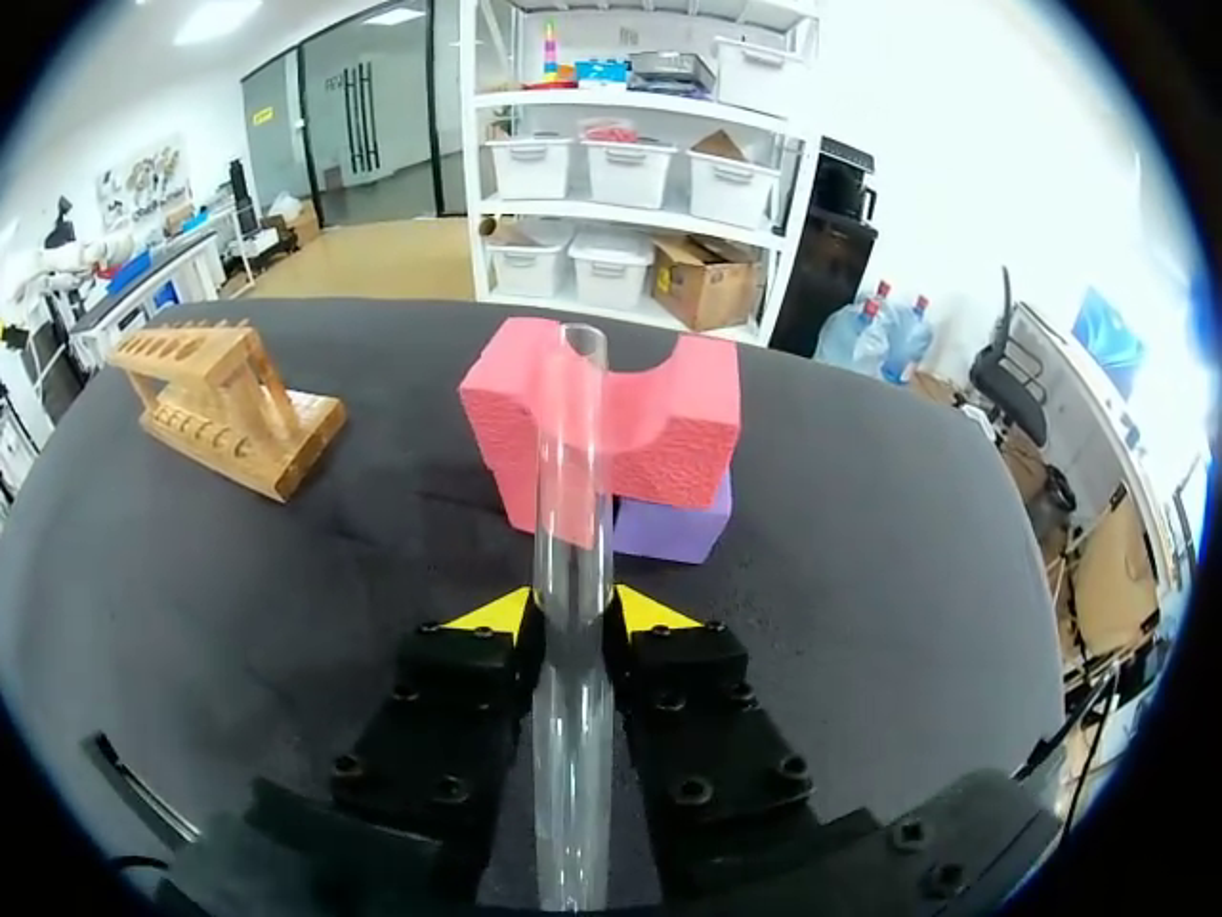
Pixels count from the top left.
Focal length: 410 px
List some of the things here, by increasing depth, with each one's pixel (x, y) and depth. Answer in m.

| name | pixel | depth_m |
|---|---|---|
| pink foam block | [671, 430] | 0.111 |
| purple foam block | [661, 532] | 0.148 |
| white plastic bin | [722, 190] | 1.027 |
| white plastic bin | [621, 174] | 1.074 |
| white plastic bin | [535, 167] | 1.109 |
| brown cardboard box | [707, 283] | 1.258 |
| white plastic bin | [611, 266] | 1.333 |
| white plastic bin | [522, 268] | 1.425 |
| brown cardboard box | [306, 226] | 2.729 |

